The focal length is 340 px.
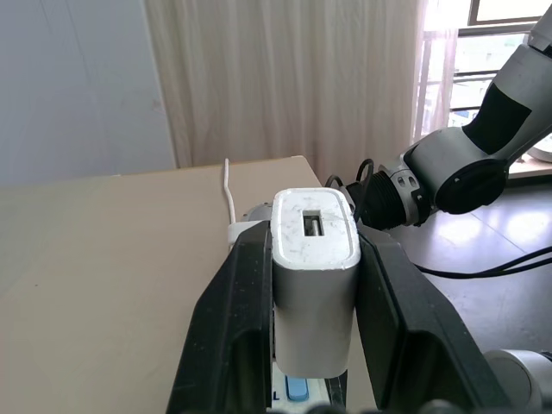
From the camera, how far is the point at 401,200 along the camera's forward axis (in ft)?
1.065

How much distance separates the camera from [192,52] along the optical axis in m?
1.324

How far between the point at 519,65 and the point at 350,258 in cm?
29.4

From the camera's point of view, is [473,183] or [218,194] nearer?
[473,183]

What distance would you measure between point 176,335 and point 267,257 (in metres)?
0.272

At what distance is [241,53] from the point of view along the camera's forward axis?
1.361 m

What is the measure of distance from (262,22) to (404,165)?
1220 mm

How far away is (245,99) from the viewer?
1.434m

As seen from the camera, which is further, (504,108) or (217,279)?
(504,108)

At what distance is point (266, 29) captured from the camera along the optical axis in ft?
4.408

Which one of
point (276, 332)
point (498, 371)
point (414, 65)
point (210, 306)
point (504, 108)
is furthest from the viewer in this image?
point (414, 65)

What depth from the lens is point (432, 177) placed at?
1.046 feet

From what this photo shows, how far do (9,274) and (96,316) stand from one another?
17.9 cm

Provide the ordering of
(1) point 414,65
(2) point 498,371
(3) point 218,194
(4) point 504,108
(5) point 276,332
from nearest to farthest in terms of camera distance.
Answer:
(5) point 276,332 → (4) point 504,108 → (2) point 498,371 → (3) point 218,194 → (1) point 414,65

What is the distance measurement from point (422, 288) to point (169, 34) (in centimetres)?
146.8

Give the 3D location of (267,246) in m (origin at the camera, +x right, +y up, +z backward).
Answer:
(-0.002, -0.009, -0.083)

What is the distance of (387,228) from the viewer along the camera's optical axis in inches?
13.46

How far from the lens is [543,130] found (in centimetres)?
28.3

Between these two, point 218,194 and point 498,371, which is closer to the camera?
point 498,371

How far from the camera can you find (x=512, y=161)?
0.308m

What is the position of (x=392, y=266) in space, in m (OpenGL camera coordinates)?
(0.025, -0.013, -0.073)

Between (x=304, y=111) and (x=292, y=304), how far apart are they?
149.8 cm

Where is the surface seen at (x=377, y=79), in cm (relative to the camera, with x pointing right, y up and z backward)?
(45.0, 57.3, -150.6)
